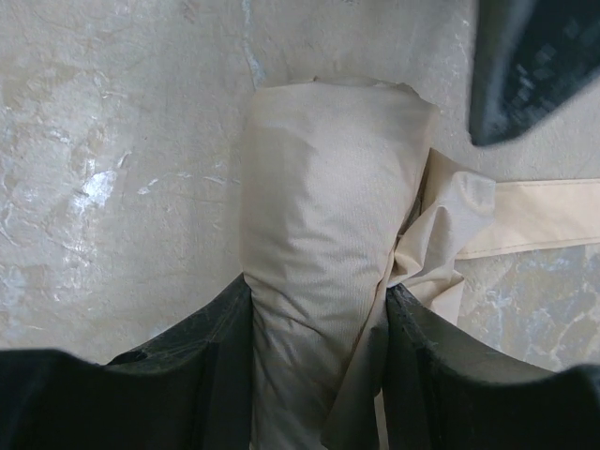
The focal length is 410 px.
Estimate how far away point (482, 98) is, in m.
0.087
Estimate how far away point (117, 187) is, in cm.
14.7
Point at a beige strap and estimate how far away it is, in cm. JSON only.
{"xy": [552, 215], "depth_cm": 18.1}
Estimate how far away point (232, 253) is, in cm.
15.9
